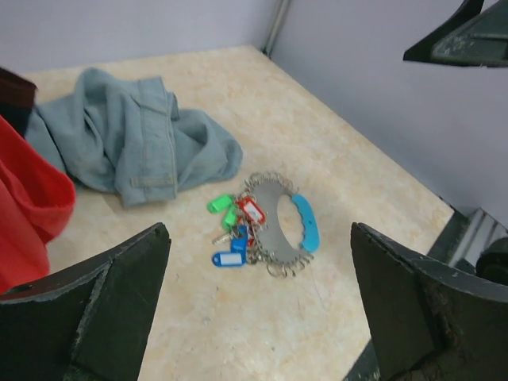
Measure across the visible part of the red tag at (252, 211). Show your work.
True size ≈ 4.9 cm
Endpoints: (242, 198), (262, 224)
Size in the image = sqrt((262 - 242)^2 + (224 - 198)^2) = 33 px
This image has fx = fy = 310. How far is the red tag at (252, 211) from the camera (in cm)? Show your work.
Depth = focal length * true size / size in the image = 310 * 4.9 / 33 = 46.0 cm
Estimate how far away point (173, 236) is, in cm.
43.5
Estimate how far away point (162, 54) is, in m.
0.726
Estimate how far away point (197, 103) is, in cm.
64.7
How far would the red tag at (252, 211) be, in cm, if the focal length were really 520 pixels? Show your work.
Depth = focal length * true size / size in the image = 520 * 4.9 / 33 = 77.2 cm
